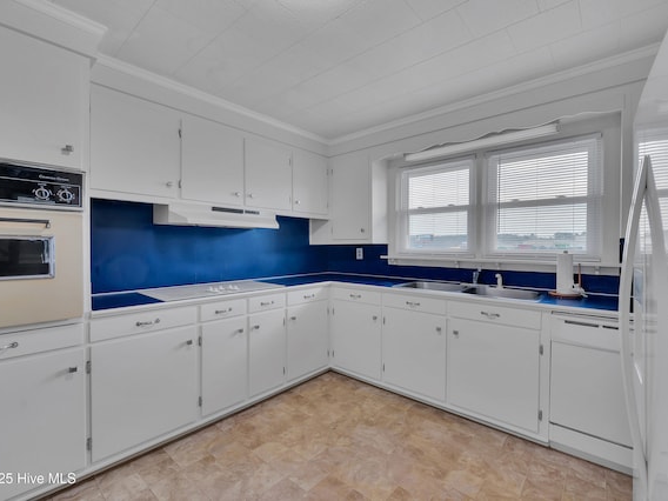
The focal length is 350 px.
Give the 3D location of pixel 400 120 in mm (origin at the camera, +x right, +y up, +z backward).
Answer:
(637, 1237, -3267)

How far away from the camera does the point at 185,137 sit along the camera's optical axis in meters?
2.69

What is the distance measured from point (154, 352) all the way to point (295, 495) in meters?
1.22

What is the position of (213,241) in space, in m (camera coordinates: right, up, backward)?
(-1.12, 0.08, -3.27)

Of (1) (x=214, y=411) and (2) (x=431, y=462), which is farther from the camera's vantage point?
(1) (x=214, y=411)

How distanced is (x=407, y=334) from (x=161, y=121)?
8.26ft

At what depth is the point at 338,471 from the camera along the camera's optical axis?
6.70 ft

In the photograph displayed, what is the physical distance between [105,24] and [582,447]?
3.71 metres

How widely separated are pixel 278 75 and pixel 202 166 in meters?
0.92

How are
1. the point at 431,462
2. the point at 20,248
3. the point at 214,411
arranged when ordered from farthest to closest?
the point at 214,411, the point at 431,462, the point at 20,248

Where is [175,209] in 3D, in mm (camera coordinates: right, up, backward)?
(-1178, 303, -2628)

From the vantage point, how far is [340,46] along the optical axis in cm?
210

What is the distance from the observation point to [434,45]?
6.77 ft

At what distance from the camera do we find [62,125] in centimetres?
187

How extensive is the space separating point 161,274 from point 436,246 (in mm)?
2501

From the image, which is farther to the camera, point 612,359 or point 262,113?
point 262,113

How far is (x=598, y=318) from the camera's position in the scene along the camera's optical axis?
1991 millimetres

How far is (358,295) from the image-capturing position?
3253 mm

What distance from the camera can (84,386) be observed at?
1.97 meters

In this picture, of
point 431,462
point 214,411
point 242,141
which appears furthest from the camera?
point 242,141

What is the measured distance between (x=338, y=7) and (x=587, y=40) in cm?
149

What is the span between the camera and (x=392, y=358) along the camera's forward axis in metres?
3.01

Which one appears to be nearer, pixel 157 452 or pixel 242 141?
pixel 157 452
